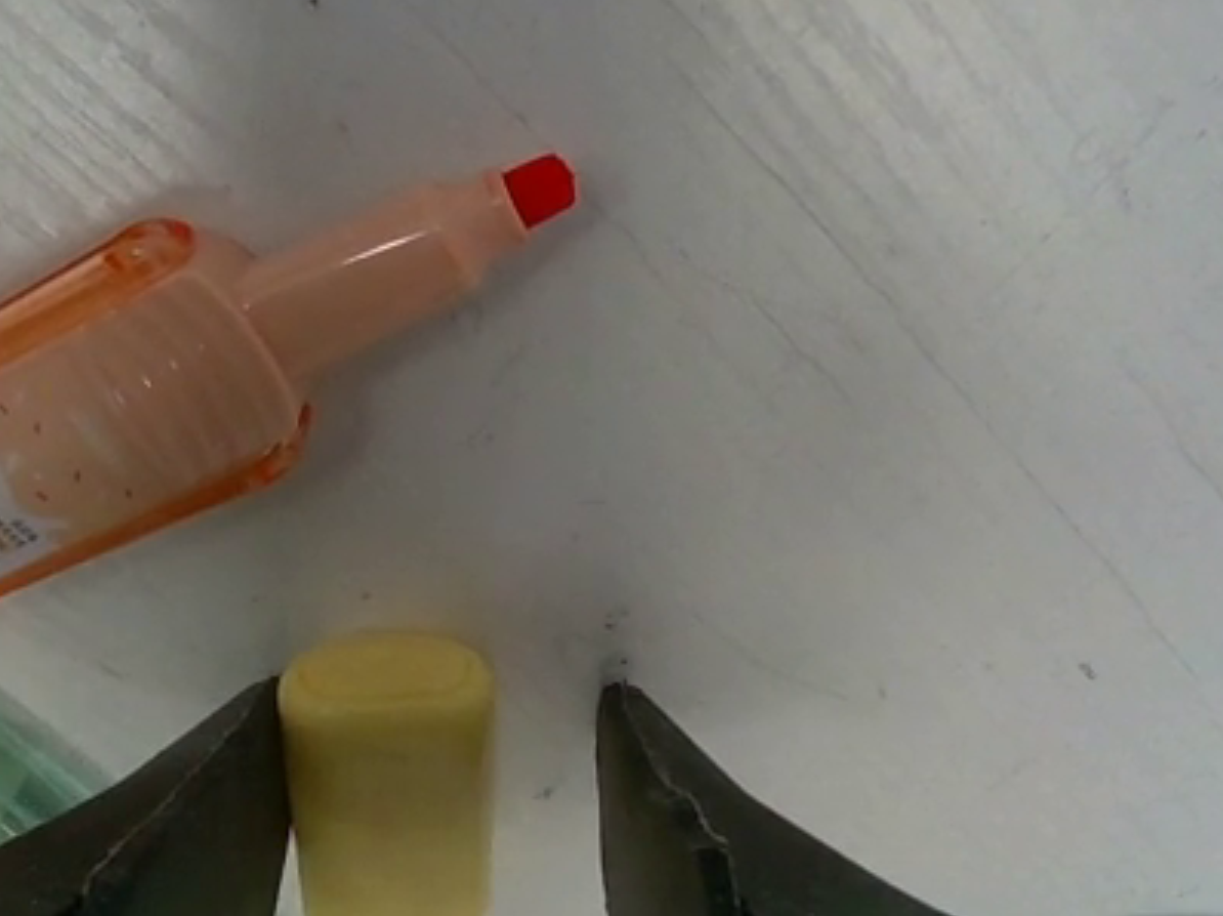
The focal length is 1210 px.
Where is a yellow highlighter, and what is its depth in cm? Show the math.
Pixel: (388, 714)
Edges: (290, 789), (487, 789)
Size in the image = 487 - 290 = 197 px
Actual size ≈ 2.2 cm
Distance = focal length × actual size / size in the image = 1210 × 2.2 / 197 = 13.5 cm
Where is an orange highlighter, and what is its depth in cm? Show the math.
Pixel: (121, 398)
Edges: (33, 287), (138, 537)
Size in the image = √((138 - 33)² + (537 - 287)²) = 271 px
Actual size ≈ 2.5 cm
Distance = focal length × actual size / size in the image = 1210 × 2.5 / 271 = 11.2 cm
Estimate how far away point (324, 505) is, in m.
0.131
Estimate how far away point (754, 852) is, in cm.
9.1
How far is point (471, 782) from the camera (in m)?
0.136
